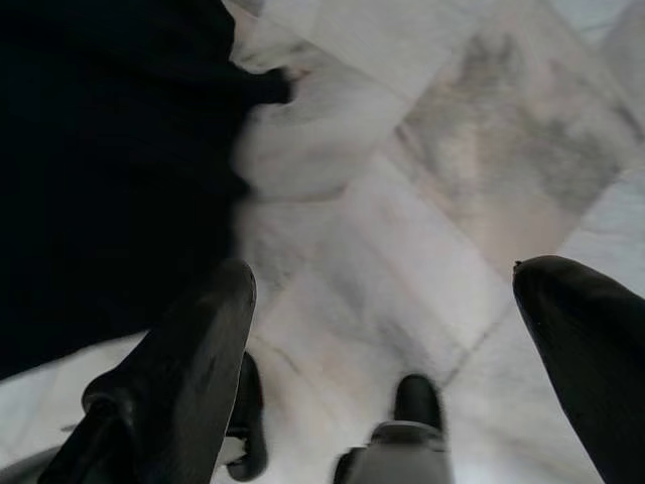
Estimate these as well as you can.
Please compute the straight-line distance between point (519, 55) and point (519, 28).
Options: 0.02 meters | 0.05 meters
0.05 meters
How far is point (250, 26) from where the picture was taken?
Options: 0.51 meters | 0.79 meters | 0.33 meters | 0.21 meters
0.79 meters
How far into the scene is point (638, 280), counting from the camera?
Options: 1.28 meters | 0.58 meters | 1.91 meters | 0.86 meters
0.58 meters
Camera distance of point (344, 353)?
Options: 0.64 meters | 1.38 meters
0.64 meters
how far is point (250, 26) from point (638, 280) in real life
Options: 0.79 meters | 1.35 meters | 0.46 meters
0.79 meters
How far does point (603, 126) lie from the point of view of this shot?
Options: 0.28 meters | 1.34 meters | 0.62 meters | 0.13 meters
0.62 meters
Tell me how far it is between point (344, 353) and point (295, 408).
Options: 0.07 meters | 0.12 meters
0.12 meters
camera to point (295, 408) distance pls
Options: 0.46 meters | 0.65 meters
0.65 meters
